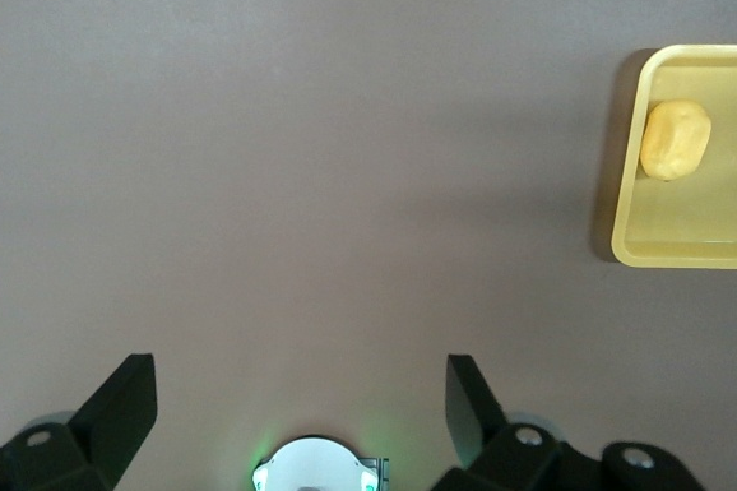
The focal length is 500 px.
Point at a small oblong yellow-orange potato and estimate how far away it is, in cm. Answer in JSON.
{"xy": [678, 124], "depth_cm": 54.3}
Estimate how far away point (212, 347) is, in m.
0.693
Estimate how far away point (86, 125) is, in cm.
61.6
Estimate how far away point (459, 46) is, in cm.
56.6
